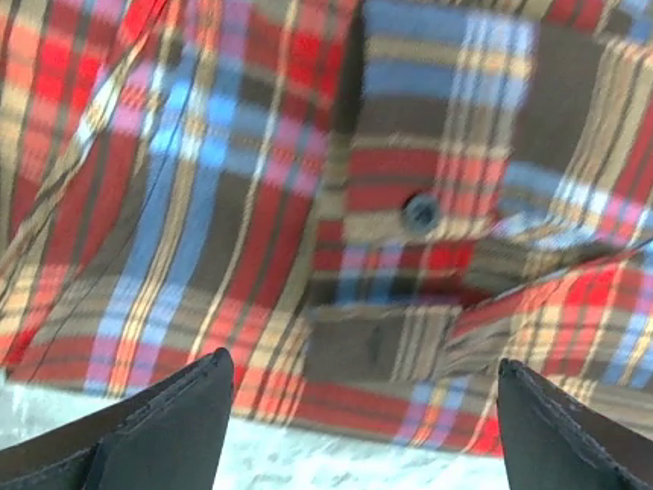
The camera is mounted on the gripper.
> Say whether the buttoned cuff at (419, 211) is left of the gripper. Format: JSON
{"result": false}
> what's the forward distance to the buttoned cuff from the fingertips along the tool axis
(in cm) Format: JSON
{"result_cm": 5.8}
